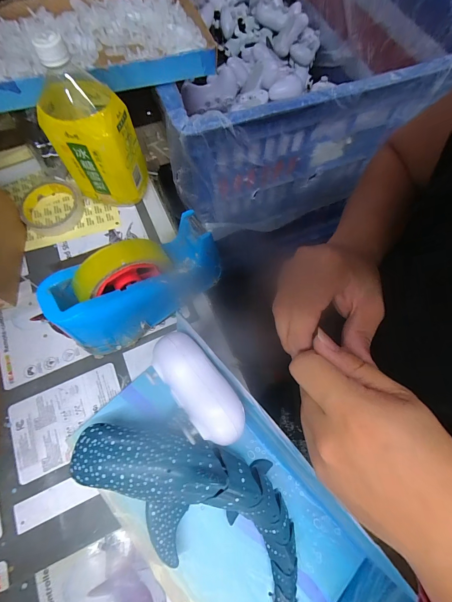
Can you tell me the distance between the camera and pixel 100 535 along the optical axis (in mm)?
290

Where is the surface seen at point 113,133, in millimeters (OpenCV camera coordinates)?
(-135, -203, 336)

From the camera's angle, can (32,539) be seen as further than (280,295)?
Yes

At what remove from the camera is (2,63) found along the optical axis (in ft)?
1.248

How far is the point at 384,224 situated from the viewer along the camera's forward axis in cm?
27.0

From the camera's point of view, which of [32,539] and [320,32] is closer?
[32,539]

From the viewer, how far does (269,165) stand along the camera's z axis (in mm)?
492

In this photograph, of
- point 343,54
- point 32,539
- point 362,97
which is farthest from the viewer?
point 343,54

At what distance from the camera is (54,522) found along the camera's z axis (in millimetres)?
293

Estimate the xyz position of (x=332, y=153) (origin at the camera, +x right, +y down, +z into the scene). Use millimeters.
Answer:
(208, -287, 542)

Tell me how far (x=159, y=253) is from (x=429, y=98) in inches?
21.34

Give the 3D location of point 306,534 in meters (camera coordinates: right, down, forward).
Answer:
(0.077, 0.222, 0.264)

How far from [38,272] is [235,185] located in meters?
0.352

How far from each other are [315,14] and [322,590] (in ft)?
4.019

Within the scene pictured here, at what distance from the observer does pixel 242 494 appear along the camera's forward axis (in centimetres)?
23.7

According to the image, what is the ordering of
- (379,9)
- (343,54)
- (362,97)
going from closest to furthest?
(362,97) → (379,9) → (343,54)

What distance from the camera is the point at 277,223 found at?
65.8 cm

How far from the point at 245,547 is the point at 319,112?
1.829 feet

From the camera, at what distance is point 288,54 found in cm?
80.5

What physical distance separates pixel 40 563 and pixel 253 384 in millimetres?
393

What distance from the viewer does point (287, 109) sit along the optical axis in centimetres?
39.4

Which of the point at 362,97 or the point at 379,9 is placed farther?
the point at 379,9

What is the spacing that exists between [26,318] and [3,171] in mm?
277
